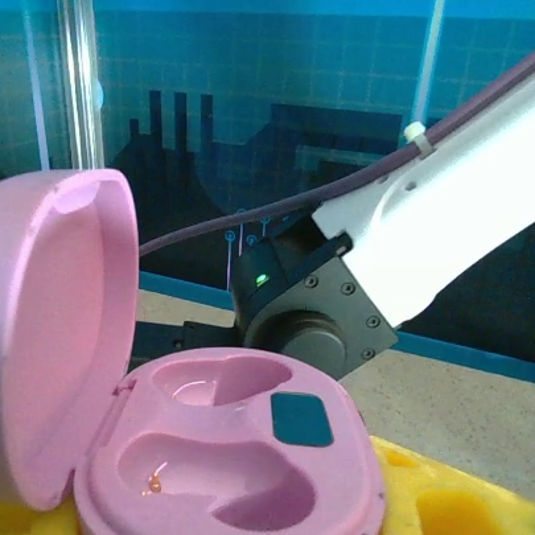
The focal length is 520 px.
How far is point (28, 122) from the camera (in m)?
0.739
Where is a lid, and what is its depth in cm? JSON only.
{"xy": [31, 325], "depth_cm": 7.0}
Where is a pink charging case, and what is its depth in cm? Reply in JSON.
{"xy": [221, 473], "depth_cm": 6.7}
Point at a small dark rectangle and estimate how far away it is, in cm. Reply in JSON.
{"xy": [300, 420], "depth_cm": 7.2}
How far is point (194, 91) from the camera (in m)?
0.738
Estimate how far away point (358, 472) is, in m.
0.062
